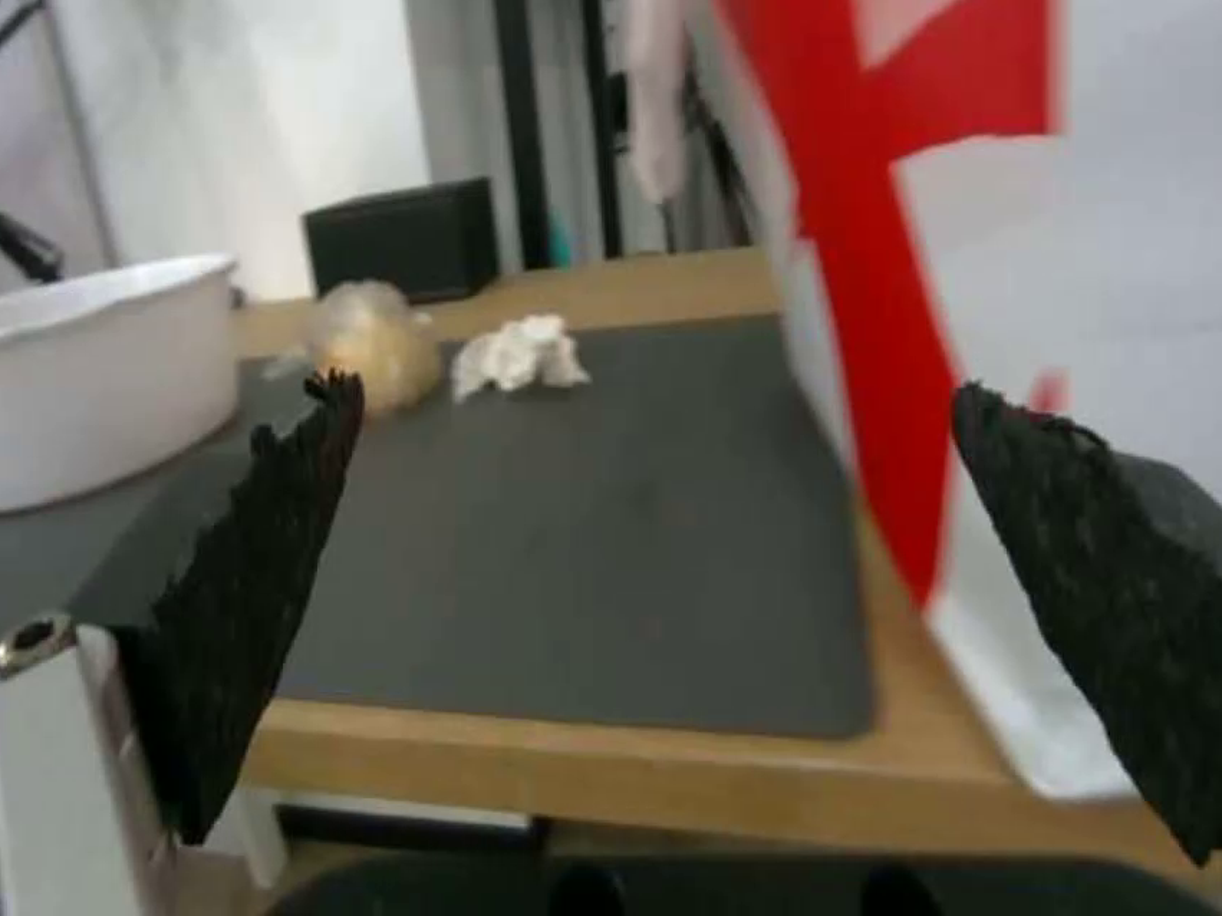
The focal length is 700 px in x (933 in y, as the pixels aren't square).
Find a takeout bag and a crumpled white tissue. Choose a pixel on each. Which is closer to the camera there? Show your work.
Takeout bag: at (1053, 171), depth ≈ 16.2 cm
Crumpled white tissue: at (523, 356), depth ≈ 50.4 cm
Depths: 16.2 < 50.4
Closer: takeout bag
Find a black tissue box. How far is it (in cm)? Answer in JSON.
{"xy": [399, 243], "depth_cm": 81.1}
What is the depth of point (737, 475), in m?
0.36
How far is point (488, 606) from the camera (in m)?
0.30
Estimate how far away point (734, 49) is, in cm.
26.4
